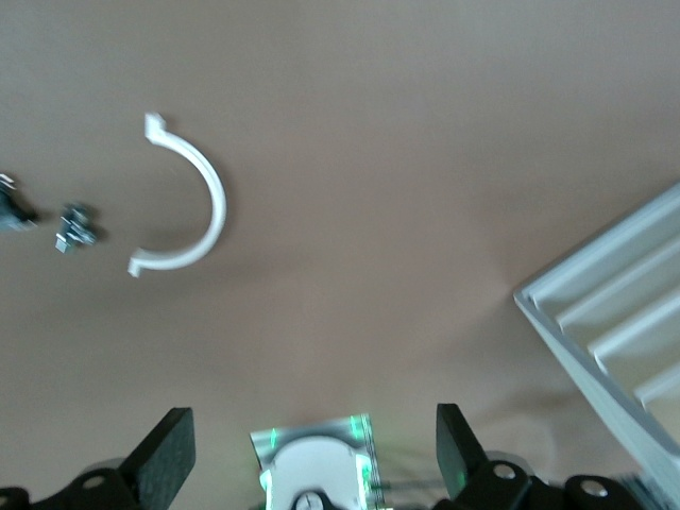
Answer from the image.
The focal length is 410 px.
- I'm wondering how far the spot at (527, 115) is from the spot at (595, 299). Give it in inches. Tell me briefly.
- Somewhere around 9.1 inches.
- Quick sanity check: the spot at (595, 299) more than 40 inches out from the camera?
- no
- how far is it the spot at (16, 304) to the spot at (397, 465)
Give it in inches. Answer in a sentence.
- The distance is about 24.3 inches.
